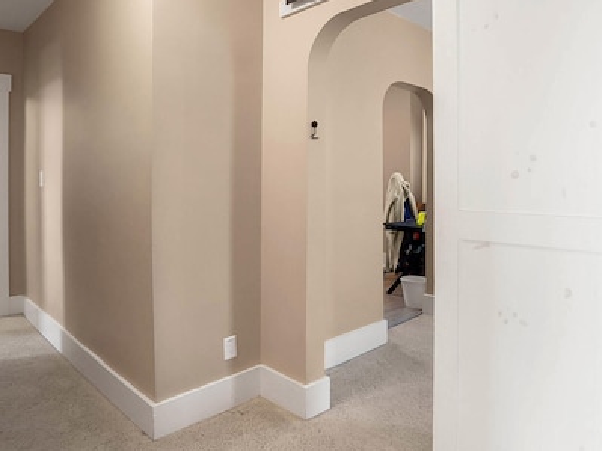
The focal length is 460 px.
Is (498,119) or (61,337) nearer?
(498,119)

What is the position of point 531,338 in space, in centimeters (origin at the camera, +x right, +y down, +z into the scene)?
(72, 35, 138)

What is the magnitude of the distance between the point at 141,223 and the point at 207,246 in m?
0.33

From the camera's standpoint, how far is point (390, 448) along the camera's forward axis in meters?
2.06

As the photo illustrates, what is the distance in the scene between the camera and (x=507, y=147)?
1386mm

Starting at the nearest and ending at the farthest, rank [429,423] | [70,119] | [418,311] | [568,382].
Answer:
[568,382], [429,423], [70,119], [418,311]

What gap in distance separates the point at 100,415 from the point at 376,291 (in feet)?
6.23

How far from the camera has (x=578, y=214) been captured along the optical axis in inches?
49.2

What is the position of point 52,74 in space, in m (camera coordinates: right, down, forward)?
(-1.78, -1.10, 3.47)

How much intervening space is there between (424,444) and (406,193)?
3.48m

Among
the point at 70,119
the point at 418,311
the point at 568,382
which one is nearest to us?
the point at 568,382

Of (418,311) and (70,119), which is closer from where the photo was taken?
(70,119)

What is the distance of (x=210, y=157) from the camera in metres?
2.36

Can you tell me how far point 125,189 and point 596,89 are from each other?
2.11m

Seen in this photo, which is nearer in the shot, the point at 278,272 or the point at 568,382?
the point at 568,382

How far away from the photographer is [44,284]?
381 centimetres

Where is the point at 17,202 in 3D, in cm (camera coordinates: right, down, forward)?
(-247, -21, 434)

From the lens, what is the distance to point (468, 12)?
4.77 feet

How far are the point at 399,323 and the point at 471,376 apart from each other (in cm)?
241

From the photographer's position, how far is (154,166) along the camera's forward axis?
85.6 inches

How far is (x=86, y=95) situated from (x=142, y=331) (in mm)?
1478

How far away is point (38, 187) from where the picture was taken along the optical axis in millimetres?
3864

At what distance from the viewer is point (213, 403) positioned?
2424 millimetres
